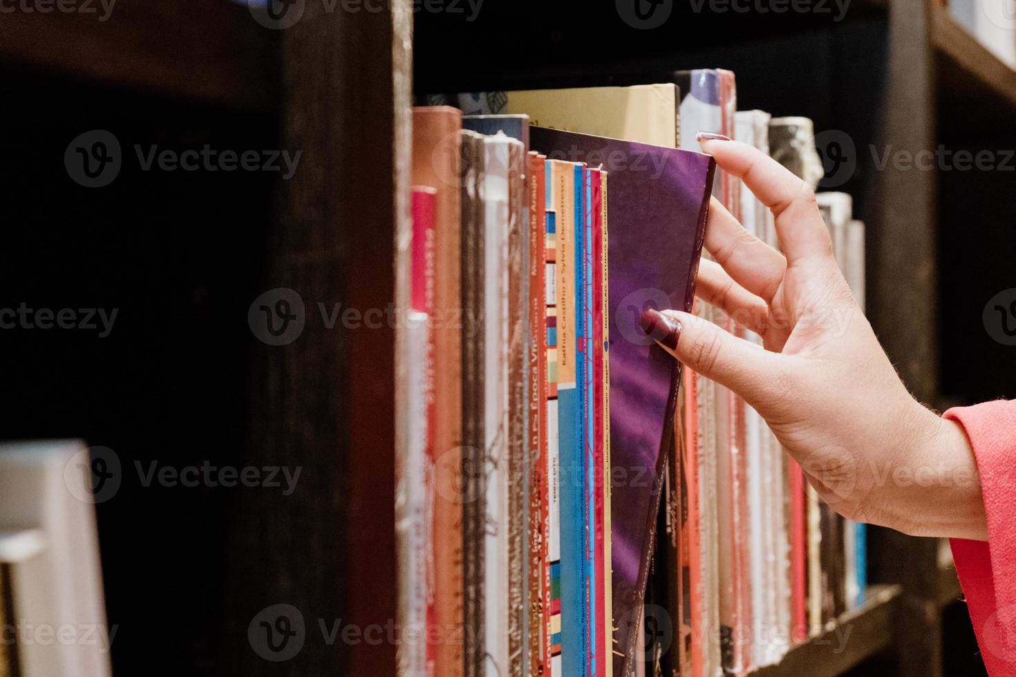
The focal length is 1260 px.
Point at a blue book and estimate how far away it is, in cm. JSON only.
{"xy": [860, 559], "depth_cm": 57.8}
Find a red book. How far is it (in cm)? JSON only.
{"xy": [797, 552], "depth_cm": 53.0}
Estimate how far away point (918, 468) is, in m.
0.460
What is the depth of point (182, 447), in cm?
33.9
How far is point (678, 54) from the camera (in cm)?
60.0
